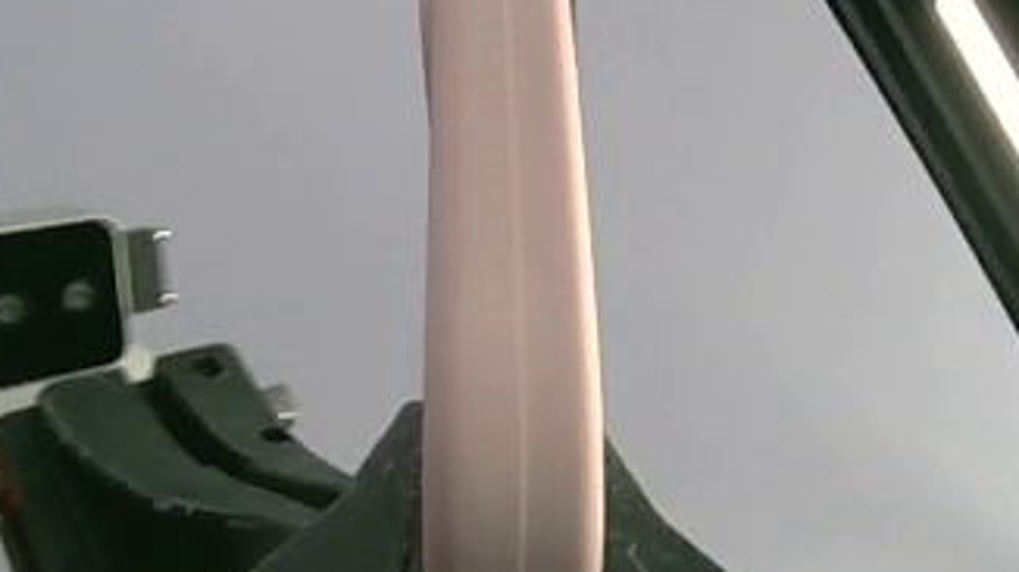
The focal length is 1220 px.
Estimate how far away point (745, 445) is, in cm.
91.8
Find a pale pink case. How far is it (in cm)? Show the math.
Position in the image: (511, 292)
Edges: (426, 434), (601, 433)
Size in pixels = sqrt((601 - 426)**2 + (434 - 433)**2) = 175 px
True size ~ 1.2 cm
Depth = focal length * true size / size in pixels = 1220 * 1.2 / 175 = 8.4 cm
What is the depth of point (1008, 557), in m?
0.956
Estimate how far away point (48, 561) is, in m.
0.263
